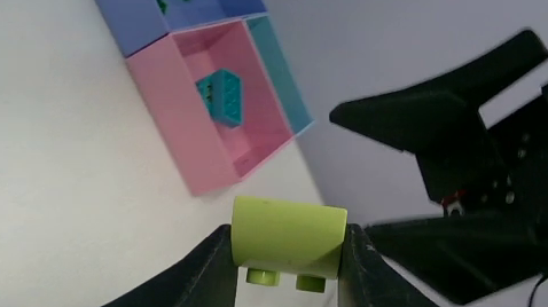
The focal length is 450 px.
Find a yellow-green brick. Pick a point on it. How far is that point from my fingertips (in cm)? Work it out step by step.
Where the fingertips would meet: pixel (280, 235), depth ≈ 14.9 cm
Yellow-green brick: pixel (288, 233), depth ≈ 12.0 cm
Forward = object depth − fingertip depth = 12.0 − 14.9 = -2.9 cm
Right of the fingertips ≈ 0.3 cm
Down from the fingertips ≈ -0.4 cm
Total distance = √(forward² + right² + down²) = √((-2.9)² + 0.3² + (-0.4)²) = 2.9 cm
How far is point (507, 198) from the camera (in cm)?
24.9
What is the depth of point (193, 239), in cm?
49.7
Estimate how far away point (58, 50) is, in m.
0.409
